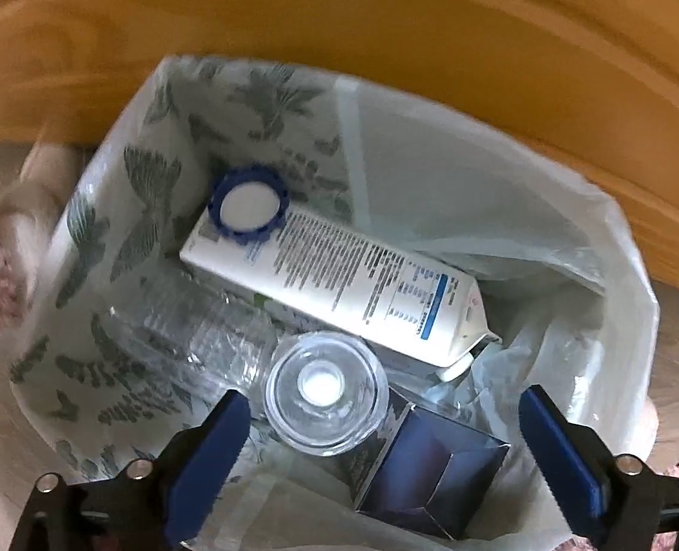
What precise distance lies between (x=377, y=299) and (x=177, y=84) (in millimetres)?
162

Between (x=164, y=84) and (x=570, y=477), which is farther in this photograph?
(x=164, y=84)

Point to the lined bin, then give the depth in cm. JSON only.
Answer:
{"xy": [508, 203], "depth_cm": 14.1}

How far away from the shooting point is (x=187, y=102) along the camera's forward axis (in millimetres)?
156

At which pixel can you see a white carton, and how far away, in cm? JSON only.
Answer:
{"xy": [340, 276], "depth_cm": 22.1}

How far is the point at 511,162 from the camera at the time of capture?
4.82 inches

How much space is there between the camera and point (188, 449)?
0.081 metres

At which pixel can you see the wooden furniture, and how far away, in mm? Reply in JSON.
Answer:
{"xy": [508, 43], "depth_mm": 100}

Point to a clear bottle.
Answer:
[197, 337]

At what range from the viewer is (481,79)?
0.123m

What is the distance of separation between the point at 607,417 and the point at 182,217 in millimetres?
248

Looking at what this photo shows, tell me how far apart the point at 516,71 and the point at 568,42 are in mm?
26

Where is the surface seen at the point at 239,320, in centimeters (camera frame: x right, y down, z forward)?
(-6.5, 2.8, 23.0)

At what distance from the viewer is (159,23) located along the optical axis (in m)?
0.122

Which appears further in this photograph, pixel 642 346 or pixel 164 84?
pixel 164 84

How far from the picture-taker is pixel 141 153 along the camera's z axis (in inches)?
5.88

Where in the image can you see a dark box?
[430,468]

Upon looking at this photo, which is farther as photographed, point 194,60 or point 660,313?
point 660,313

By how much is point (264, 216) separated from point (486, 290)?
148 mm

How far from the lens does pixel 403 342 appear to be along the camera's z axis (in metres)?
0.212

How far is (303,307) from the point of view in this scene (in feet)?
0.709

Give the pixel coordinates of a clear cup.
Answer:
[324, 389]

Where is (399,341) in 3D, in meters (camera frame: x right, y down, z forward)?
(0.035, 0.039, 0.213)
